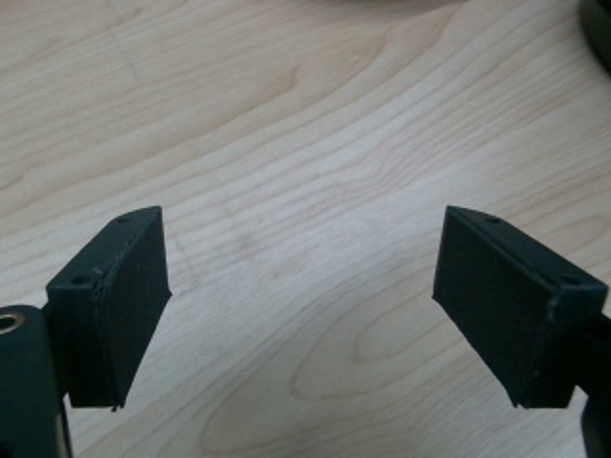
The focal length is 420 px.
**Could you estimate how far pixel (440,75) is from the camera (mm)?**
198 millimetres

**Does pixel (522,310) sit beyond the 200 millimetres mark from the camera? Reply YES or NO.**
NO

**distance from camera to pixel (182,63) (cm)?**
20.4 centimetres

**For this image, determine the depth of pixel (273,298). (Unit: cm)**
13.7 centimetres

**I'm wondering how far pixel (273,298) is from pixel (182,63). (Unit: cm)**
13.5 centimetres

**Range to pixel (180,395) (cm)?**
12.0 centimetres

